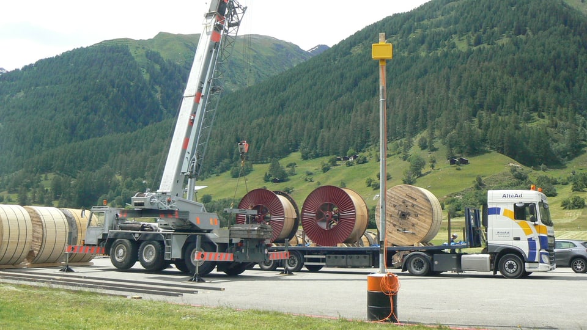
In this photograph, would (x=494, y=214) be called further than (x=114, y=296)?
Yes

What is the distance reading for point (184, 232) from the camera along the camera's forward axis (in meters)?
22.9

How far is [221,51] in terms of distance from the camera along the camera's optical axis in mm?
25438

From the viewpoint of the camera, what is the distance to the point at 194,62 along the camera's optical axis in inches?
1000

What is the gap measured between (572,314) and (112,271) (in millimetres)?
18059

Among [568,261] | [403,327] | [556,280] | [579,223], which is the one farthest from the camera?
[579,223]

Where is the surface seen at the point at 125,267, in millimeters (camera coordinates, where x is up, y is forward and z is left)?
(-4189, 23781, 6891)

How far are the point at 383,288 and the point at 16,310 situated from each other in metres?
7.22

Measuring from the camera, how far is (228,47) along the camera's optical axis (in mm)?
25828

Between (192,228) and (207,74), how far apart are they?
6.79 m

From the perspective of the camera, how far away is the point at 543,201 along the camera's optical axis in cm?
2245

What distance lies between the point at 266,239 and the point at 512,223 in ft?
31.2

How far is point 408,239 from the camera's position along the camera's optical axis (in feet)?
82.4

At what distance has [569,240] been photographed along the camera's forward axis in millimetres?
27641

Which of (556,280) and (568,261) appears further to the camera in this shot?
(568,261)

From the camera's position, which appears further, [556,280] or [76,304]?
[556,280]

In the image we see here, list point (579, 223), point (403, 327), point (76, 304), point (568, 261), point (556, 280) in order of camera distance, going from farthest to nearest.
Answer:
point (579, 223)
point (568, 261)
point (556, 280)
point (76, 304)
point (403, 327)

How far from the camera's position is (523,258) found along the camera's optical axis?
22062 mm

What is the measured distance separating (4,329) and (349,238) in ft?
60.7

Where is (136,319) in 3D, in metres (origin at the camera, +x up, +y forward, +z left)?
(-2.87, 10.82, 2.92)

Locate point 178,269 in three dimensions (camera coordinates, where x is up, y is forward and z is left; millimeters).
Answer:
(-4394, 24359, 4804)

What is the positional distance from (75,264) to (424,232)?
16.6 meters

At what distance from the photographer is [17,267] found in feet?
82.6
